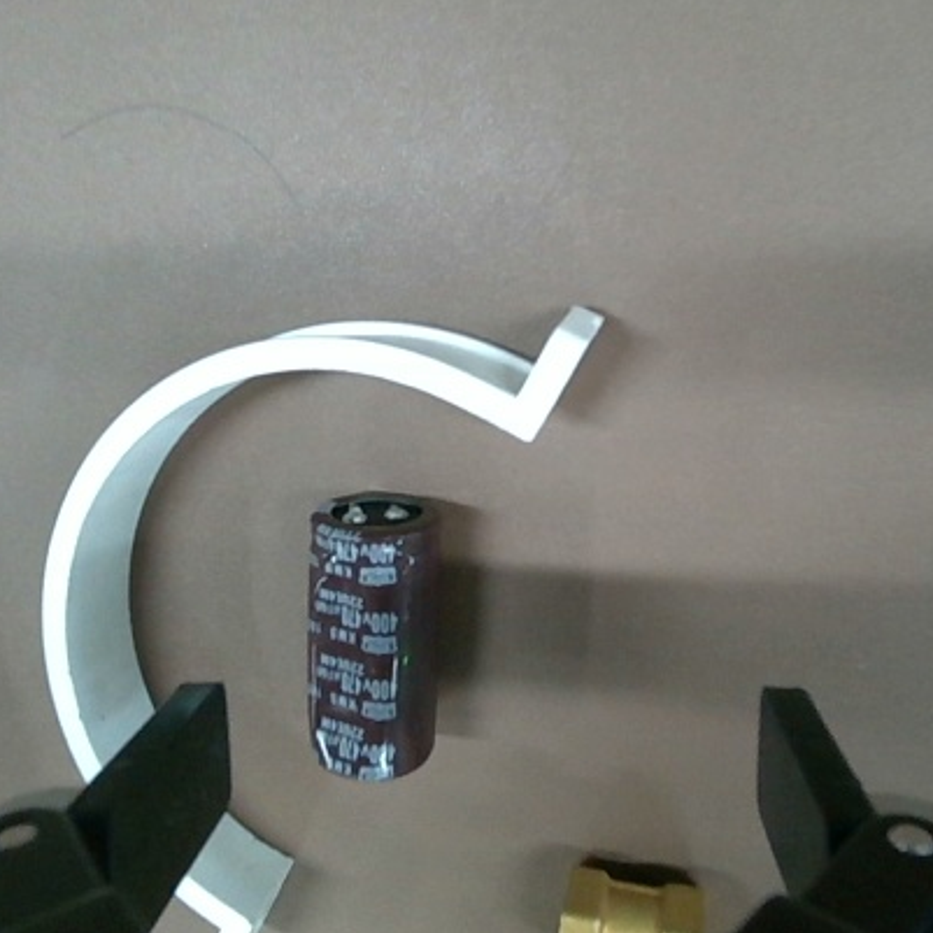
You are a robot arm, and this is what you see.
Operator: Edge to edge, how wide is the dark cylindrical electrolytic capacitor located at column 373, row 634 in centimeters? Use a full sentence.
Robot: In reality, the dark cylindrical electrolytic capacitor located at column 373, row 634 is 3 centimetres wide.
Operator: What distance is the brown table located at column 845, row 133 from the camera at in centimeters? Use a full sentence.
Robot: The brown table located at column 845, row 133 has a depth from the camera of 19 centimetres.
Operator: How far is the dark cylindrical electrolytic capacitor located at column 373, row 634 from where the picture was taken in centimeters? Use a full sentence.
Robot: The distance from the camera to the dark cylindrical electrolytic capacitor located at column 373, row 634 is 20 centimetres.
